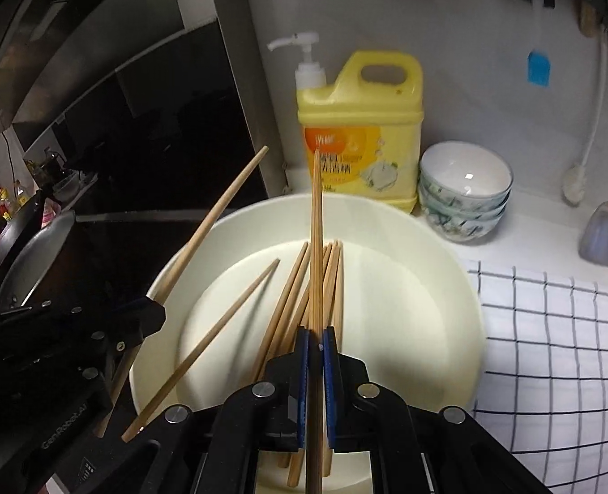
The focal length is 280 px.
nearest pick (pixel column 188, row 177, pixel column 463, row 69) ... Pixel column 463, row 69.
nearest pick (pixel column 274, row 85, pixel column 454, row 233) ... Pixel column 454, row 233.
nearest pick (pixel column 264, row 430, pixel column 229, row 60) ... Pixel column 264, row 430.
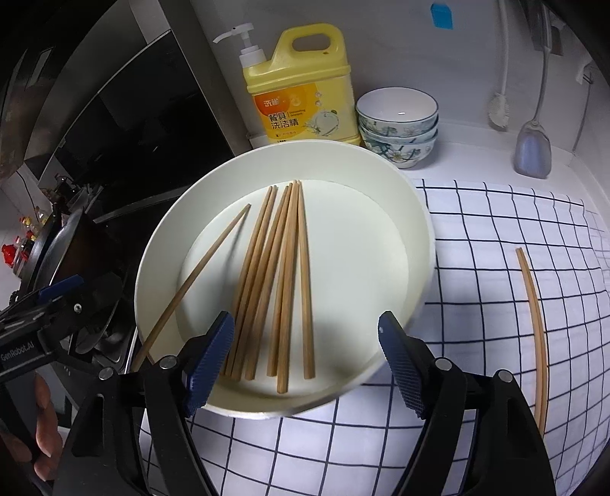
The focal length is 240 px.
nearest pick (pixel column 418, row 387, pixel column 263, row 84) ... Pixel column 418, row 387.
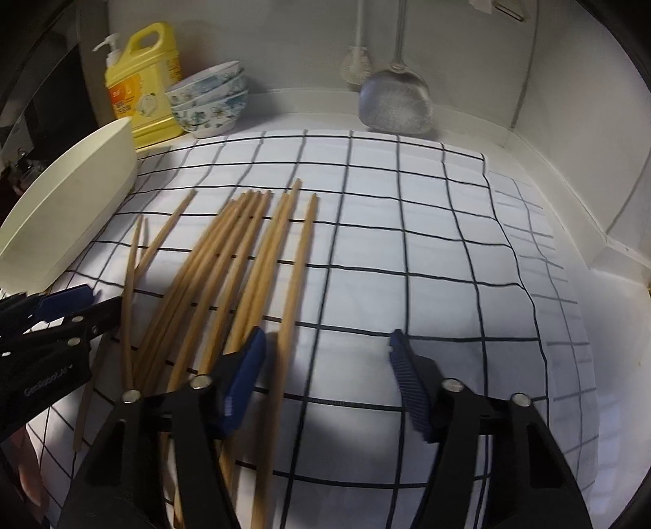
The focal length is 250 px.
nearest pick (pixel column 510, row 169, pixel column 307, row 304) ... Pixel column 307, row 304.
